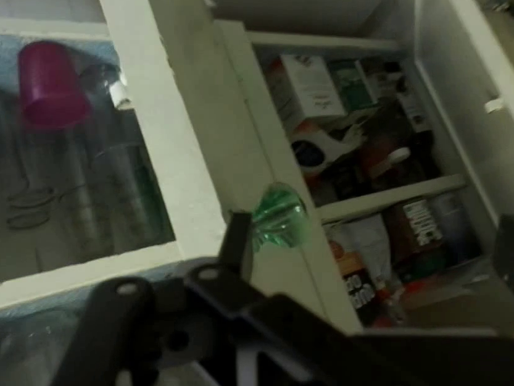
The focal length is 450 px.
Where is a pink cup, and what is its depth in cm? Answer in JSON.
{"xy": [51, 87], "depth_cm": 51.5}
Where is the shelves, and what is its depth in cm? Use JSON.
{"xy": [390, 197], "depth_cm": 76.4}
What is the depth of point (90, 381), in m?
0.081
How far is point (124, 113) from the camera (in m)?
0.616
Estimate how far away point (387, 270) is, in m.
0.750
